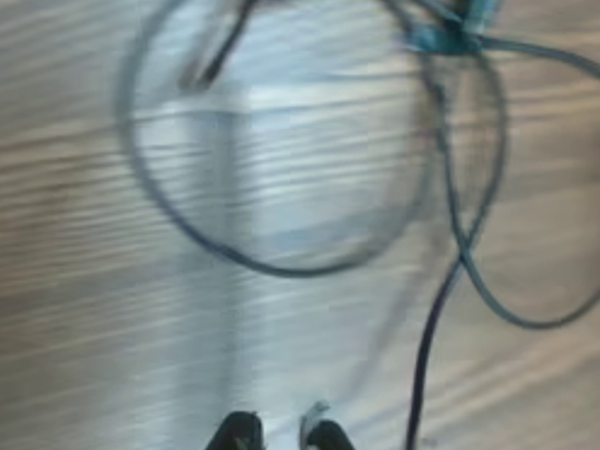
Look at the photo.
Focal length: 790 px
(1) Let me know the depth of pixel x=226, y=153.
Solution: 0.381 m
(2) Please tell me the depth of pixel x=49, y=117 as seen from the camera.
Solution: 0.361 m
(3) If you stretched a string from pixel x=226, y=153 straight to pixel x=112, y=448, how long would it be?
Solution: 0.154 m
(4) depth of pixel x=223, y=110
Solution: 0.378 m
(5) depth from camera for pixel x=581, y=88
Solution: 0.419 m
